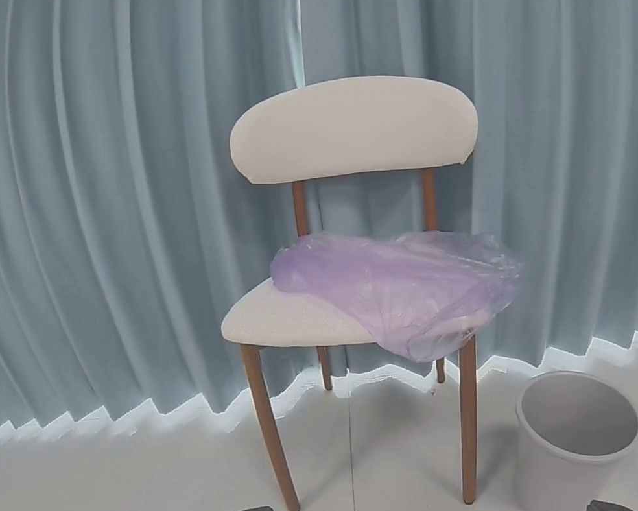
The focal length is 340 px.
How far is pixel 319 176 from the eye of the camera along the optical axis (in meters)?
0.747

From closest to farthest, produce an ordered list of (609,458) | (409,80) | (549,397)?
(609,458) → (549,397) → (409,80)

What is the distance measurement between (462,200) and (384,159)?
222 millimetres

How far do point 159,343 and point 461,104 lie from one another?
0.955m

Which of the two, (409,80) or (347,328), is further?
(409,80)

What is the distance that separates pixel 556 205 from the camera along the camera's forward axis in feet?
2.274

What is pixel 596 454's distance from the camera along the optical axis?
427mm

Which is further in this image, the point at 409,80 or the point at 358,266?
the point at 409,80

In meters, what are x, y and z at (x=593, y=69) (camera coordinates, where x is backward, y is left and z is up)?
(-0.638, -0.626, 0.524)

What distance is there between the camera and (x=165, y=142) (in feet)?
2.625

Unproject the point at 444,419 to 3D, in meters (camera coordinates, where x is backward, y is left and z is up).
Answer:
(-0.741, -0.308, -0.413)

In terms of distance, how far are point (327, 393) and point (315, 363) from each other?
100 mm

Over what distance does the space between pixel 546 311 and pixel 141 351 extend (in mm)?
1139

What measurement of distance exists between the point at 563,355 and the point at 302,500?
2.973 ft

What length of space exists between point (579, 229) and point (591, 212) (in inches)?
2.33

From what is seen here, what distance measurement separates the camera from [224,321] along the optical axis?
1.671 ft

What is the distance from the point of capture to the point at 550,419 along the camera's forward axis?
0.508 m

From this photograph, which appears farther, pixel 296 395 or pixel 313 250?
pixel 296 395

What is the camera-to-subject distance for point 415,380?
3.028ft

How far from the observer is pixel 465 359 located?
436 millimetres

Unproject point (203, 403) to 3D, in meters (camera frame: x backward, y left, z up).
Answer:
(-1.011, 0.385, -0.440)

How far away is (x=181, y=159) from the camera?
2.723ft

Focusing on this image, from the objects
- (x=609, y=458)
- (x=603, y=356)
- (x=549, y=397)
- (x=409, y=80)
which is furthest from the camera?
(x=603, y=356)
